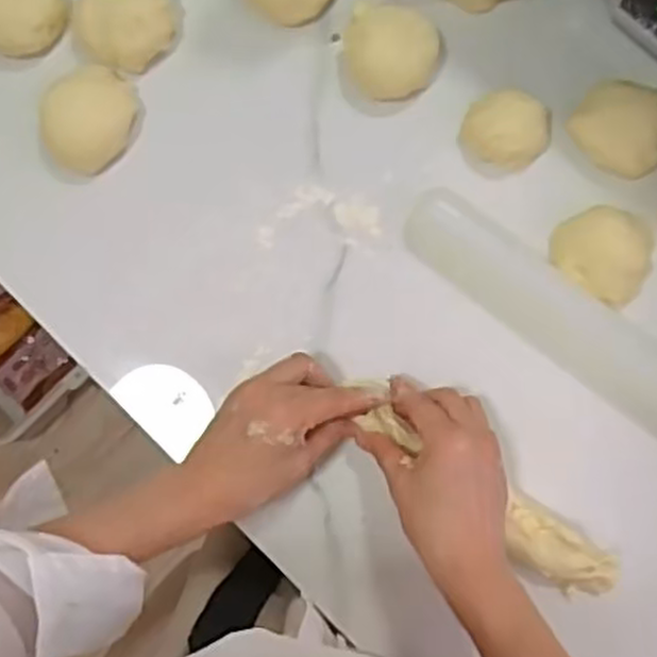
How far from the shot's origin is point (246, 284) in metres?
0.582

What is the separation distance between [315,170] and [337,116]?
4.3 centimetres

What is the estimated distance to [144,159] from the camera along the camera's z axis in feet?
1.915

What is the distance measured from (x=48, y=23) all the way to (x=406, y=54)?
26.0 centimetres

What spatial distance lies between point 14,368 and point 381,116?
0.984m

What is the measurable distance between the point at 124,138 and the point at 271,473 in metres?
0.265

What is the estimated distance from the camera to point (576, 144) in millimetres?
560

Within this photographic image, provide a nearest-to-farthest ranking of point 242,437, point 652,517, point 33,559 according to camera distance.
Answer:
point 33,559 < point 242,437 < point 652,517

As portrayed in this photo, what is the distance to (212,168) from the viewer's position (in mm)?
587

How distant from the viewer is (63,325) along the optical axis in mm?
581

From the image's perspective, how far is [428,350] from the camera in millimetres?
575

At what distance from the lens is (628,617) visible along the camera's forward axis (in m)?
0.553

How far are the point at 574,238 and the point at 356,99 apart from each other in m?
0.184

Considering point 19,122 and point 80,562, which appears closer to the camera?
point 80,562

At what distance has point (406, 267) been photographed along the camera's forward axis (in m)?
0.574

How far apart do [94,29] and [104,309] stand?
0.199 meters

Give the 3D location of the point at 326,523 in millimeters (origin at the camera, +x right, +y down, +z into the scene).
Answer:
(-1, 133, 559)

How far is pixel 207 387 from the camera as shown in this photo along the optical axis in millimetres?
581

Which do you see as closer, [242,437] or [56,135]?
[242,437]

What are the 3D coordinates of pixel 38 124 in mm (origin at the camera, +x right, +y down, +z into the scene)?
(-207, -146, 573)

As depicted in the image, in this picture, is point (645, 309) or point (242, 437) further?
point (645, 309)

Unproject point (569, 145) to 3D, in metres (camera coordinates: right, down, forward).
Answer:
(0.170, -0.130, 0.573)

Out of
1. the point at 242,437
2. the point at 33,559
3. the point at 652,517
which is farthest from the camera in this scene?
the point at 652,517
